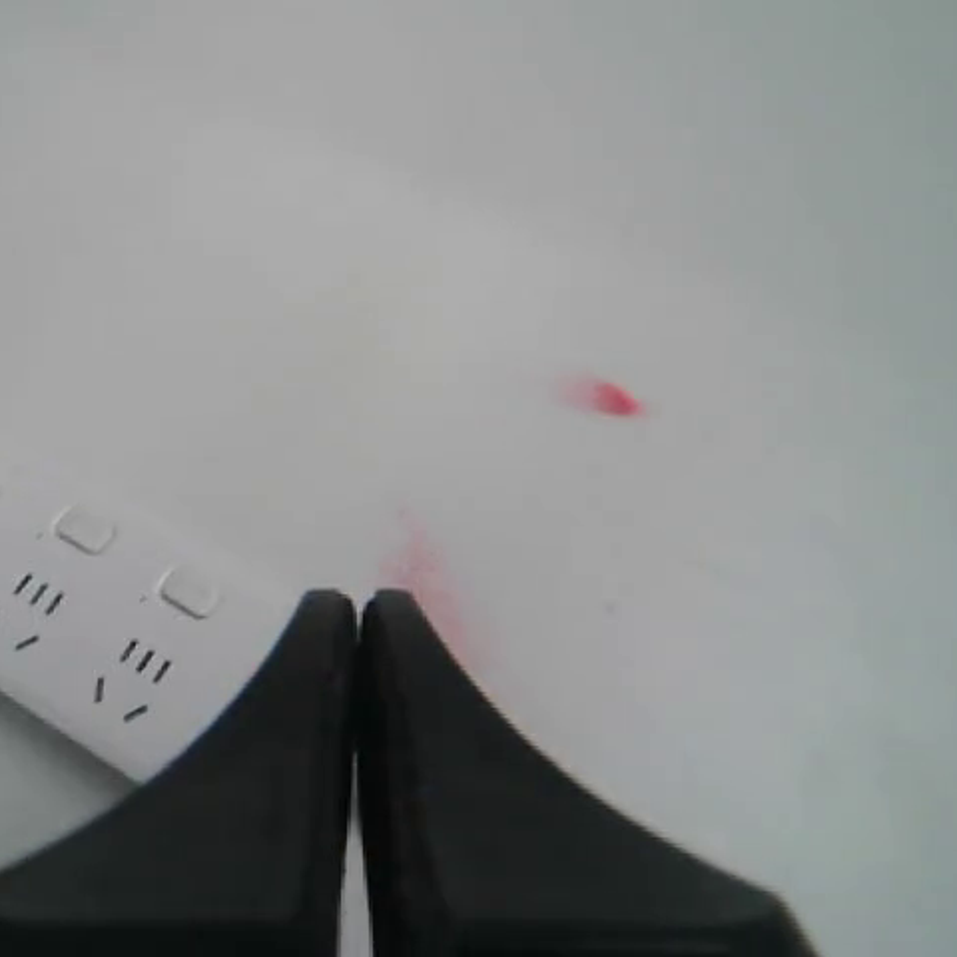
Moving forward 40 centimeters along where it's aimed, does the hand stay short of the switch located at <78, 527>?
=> no
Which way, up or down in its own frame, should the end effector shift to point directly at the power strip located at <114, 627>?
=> You'd move down.
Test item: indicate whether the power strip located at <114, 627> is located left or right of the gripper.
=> Left!
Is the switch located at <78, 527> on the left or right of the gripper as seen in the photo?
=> I'm going with left.
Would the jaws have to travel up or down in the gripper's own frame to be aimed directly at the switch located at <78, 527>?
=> Shift down.
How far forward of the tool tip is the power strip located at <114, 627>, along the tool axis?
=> Roughly 6.1 inches.
